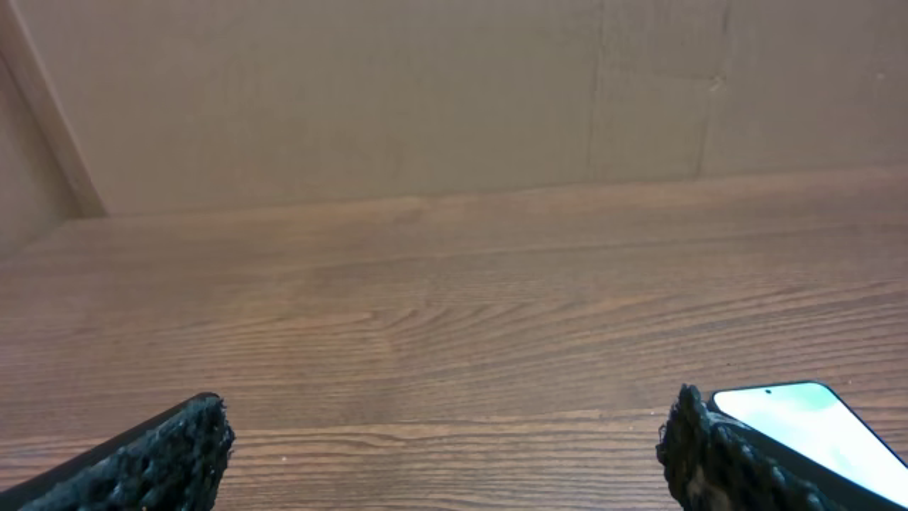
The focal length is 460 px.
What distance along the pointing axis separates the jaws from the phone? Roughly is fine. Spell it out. five inches
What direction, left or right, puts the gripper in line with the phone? right
